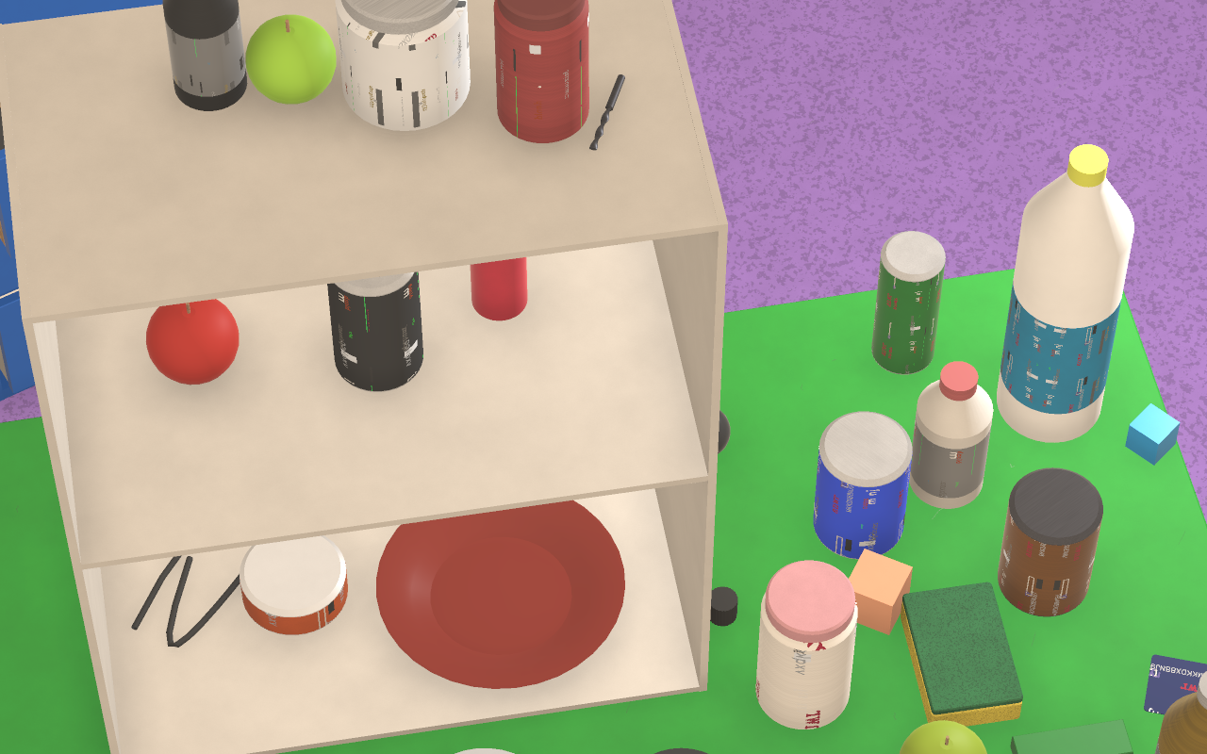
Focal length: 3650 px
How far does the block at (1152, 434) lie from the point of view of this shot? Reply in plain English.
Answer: Its depth is about 3.0 meters.
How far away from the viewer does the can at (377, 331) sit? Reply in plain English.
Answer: It's about 2.6 meters away.
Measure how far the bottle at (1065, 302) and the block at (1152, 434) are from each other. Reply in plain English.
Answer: Looks like 0.2 meters.
